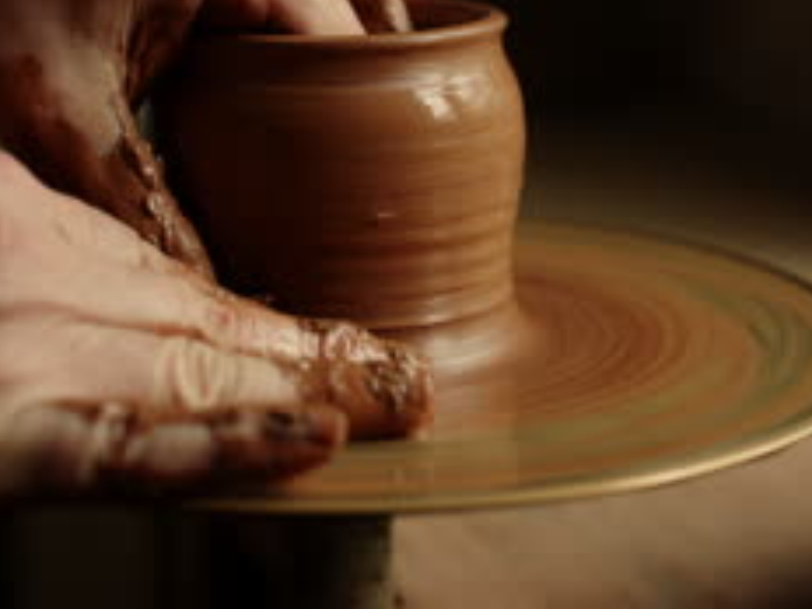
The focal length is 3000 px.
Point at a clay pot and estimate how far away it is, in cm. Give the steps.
Location: (355, 169)
Opposite edges: (155, 113), (516, 211)
Apparent size = sqrt((516 - 155)^2 + (211 - 113)^2) = 374 px
Real size ≈ 12.6 cm
Depth = focal length * real size / apparent size = 3000 * 12.6 / 374 = 101.1 cm
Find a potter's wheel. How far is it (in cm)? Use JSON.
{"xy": [610, 386], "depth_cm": 99.1}
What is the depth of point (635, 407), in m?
0.97
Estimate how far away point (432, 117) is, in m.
1.01
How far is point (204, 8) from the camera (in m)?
1.04
